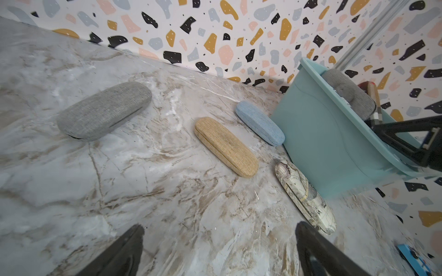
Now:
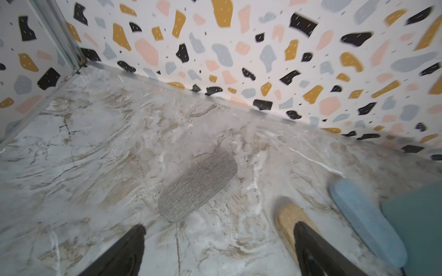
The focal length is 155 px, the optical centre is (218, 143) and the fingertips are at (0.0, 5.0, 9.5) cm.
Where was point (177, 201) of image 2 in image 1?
[82, 115]
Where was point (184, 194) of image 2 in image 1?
[90, 109]
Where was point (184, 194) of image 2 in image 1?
[90, 109]
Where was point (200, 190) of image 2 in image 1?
[110, 106]
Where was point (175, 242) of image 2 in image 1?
[90, 160]
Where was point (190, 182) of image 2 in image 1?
[97, 100]
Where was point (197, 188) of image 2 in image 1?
[107, 105]
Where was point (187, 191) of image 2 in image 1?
[94, 106]
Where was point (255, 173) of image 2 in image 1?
[172, 104]
